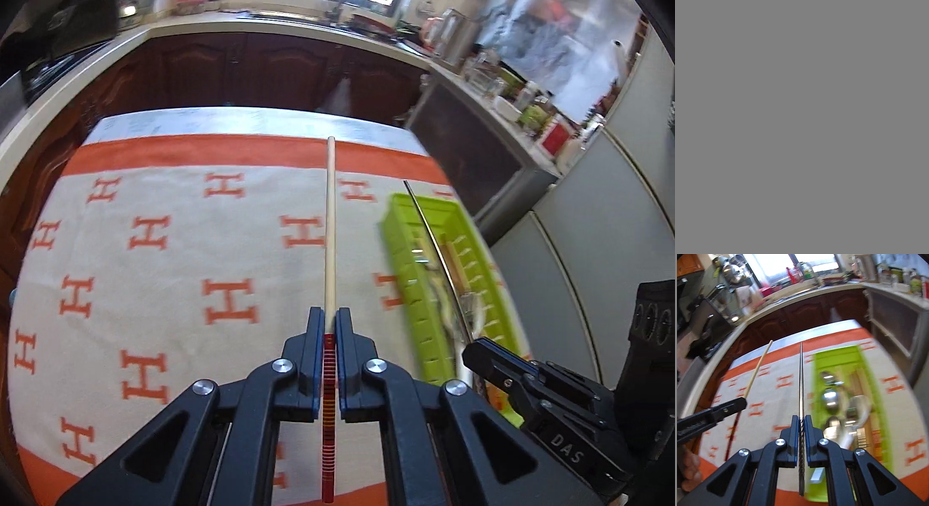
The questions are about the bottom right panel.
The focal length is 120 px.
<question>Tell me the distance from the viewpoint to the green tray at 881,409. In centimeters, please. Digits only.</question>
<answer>15.1</answer>
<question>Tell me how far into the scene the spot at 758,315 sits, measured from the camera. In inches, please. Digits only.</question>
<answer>34.0</answer>
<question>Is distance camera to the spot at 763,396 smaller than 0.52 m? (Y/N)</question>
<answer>Y</answer>
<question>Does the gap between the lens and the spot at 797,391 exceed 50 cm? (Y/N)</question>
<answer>N</answer>
